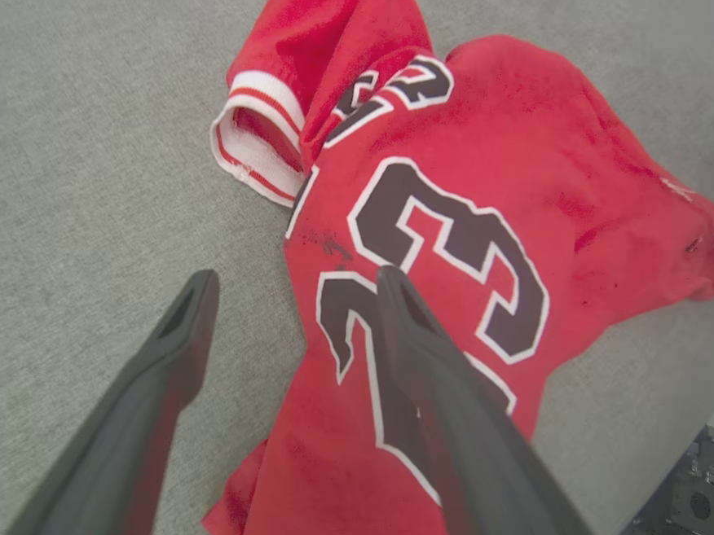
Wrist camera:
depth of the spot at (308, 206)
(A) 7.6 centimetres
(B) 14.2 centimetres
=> (B) 14.2 centimetres
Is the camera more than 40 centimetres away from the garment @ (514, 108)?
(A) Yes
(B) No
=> (B) No
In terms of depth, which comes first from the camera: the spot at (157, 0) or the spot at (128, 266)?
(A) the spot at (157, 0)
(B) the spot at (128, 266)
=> (B) the spot at (128, 266)
